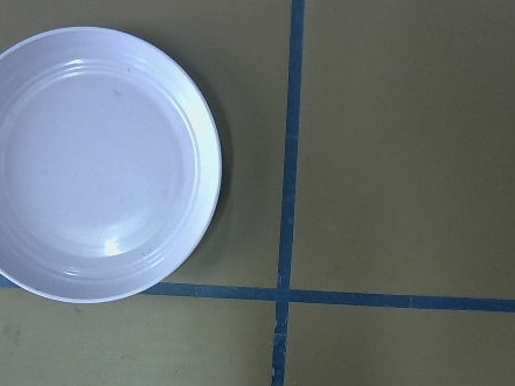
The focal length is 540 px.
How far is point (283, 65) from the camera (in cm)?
40.5
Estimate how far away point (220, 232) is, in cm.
41.1
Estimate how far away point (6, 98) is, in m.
0.40
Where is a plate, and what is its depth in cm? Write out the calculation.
Location: (83, 151)
Endpoints: (84, 27), (84, 301)
Span in the image = 301 - 27 = 274 px
True span ≈ 19.6 cm
Distance from the camera = focal length · true span / span in the image = 540 · 19.6 / 274 = 38.6 cm
